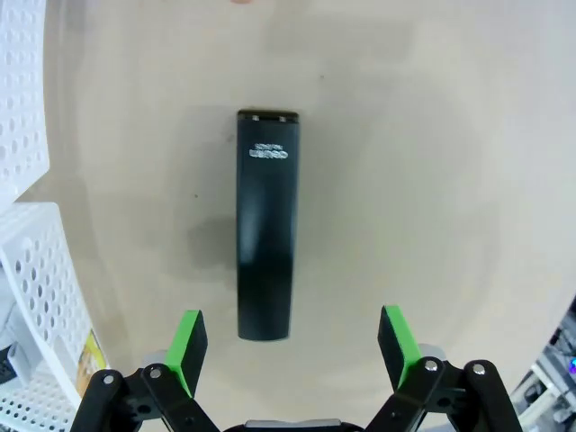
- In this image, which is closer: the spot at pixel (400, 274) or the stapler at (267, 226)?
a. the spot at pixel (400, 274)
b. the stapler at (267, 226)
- b
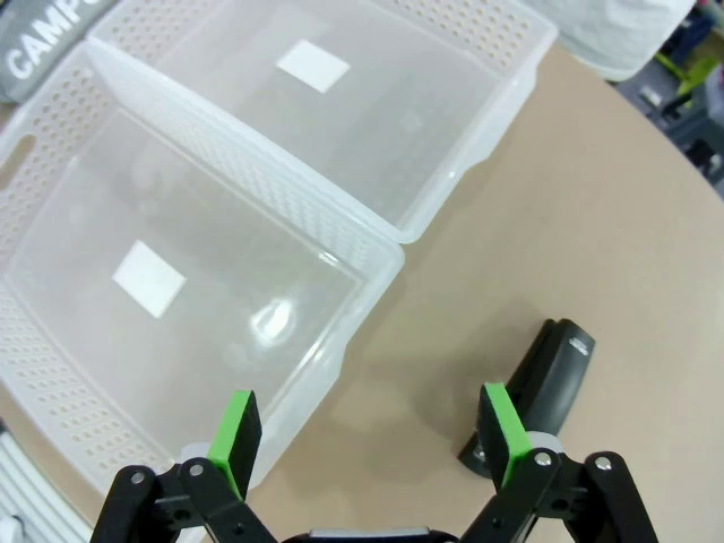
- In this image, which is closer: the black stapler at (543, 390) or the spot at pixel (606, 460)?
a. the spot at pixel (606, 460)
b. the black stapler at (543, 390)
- a
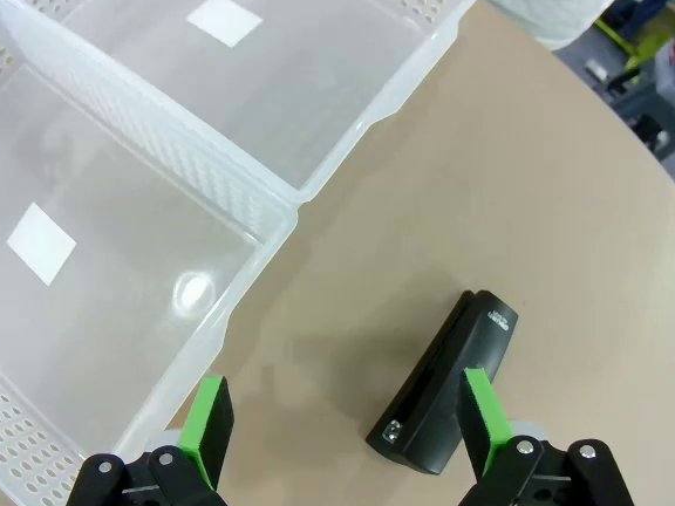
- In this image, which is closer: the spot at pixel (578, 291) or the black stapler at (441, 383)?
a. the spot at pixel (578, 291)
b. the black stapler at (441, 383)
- b
